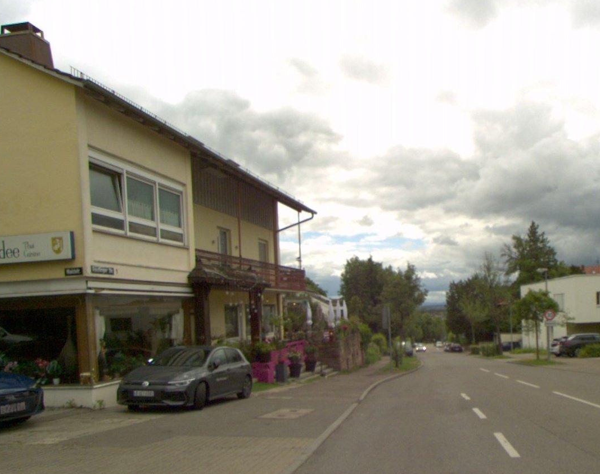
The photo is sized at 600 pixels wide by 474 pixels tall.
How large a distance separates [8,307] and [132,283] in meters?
2.67

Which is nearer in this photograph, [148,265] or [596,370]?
[148,265]

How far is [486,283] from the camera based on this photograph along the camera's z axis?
39581 mm

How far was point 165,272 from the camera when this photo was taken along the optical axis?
14.8 m

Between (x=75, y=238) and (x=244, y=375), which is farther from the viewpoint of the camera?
(x=244, y=375)

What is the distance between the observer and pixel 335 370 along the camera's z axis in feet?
80.9

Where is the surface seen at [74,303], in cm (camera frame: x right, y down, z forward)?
(-483, 157, 1218)

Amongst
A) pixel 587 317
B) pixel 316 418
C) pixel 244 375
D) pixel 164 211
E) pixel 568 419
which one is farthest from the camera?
pixel 587 317

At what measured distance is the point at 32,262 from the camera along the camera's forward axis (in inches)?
484

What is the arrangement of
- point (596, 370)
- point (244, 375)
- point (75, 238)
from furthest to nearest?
point (596, 370)
point (244, 375)
point (75, 238)

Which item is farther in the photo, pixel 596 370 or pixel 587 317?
pixel 587 317

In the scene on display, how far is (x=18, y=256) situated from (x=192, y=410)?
5083 millimetres

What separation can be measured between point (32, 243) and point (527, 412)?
11.2m

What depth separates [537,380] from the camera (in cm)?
1713

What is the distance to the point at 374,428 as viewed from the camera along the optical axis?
8893 mm

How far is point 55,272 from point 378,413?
25.5 ft

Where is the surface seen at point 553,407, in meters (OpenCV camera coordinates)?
(5.65, 3.75, 10.22)

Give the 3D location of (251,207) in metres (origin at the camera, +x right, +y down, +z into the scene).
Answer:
(-1.91, -1.14, 24.08)

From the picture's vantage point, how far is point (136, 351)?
1893cm

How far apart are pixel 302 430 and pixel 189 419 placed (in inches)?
116

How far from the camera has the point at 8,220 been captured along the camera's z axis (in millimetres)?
12845

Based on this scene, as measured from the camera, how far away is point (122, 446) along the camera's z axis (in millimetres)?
8220

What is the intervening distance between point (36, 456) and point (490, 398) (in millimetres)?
9849
